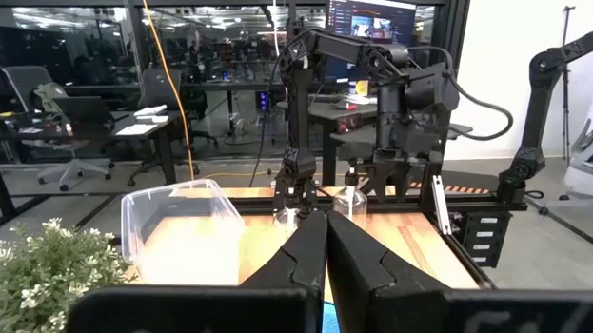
<question>Estimate the distance from the camera to the point at 96,154. A rough figure will do.</question>
<answer>3.4m.</answer>
<question>Along the viewing direction, how far away is the point at 328,168? A rough figure will do.</question>
<answer>1.4m.</answer>
<question>The point at 233,242 — depth? A rough figure will do.</question>
<answer>0.6m.</answer>
<question>Depth estimate for the point at 385,17, please. A rough figure will do.</question>
<answer>1.4m.</answer>
<question>Need the closer of the point at 245,125 and the point at 50,103 to the camera.</question>
<answer>The point at 50,103.</answer>
<question>Find the depth of the point at 373,215. A rough figure will do.</question>
<answer>0.8m.</answer>
<question>In the actual world, the point at 50,103 is how far from the point at 385,17? A rough figure will do.</question>
<answer>2.9m.</answer>
